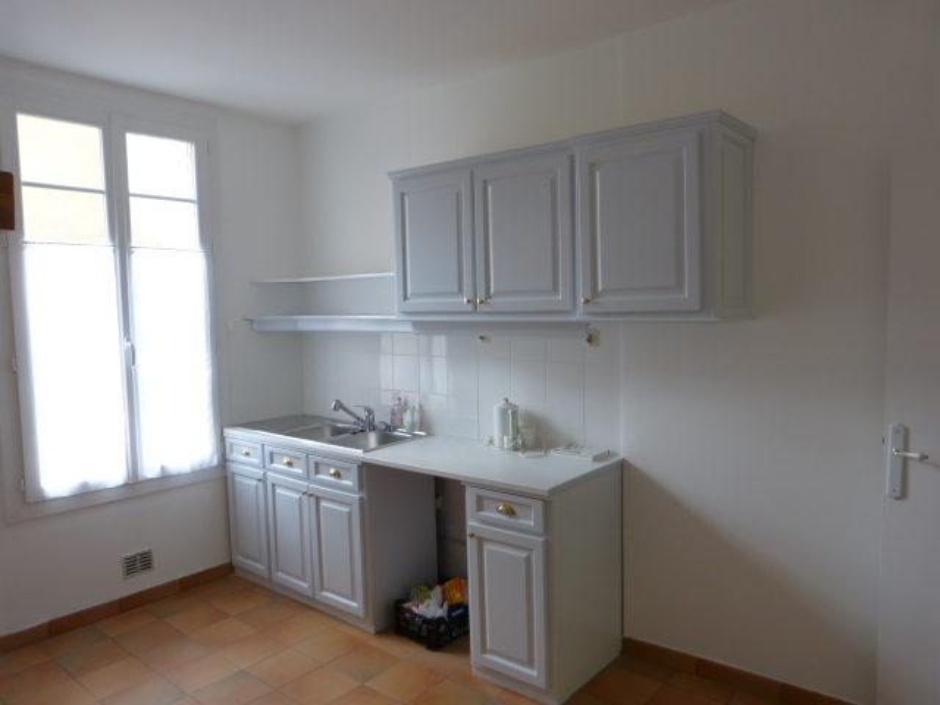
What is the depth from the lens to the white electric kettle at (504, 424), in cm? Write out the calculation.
Opposite edges: (506, 398), (506, 450)
Physical size across the line of sight: about 25.2 cm
Size in pixels = 450 - 398 = 52 px
Focal length: about 680 px
Distance = focal length * physical size / size in pixels = 680 * 25.2 / 52 = 329.5 cm
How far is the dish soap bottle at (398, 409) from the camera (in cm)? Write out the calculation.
Opposite edges: (400, 396), (395, 428)
Physical size across the line of sight: about 18.1 cm
Size in pixels = sqrt((400 - 395)^2 + (428 - 396)^2) = 32 px
Distance = focal length * physical size / size in pixels = 680 * 18.1 / 32 = 384.6 cm
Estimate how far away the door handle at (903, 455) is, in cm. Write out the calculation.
Opposite edges: (901, 423), (898, 500)
Physical size across the line of sight: about 24.7 cm
Size in pixels = sqrt((901 - 898)^2 + (500 - 423)^2) = 77 px
Distance = focal length * physical size / size in pixels = 680 * 24.7 / 77 = 218.1 cm
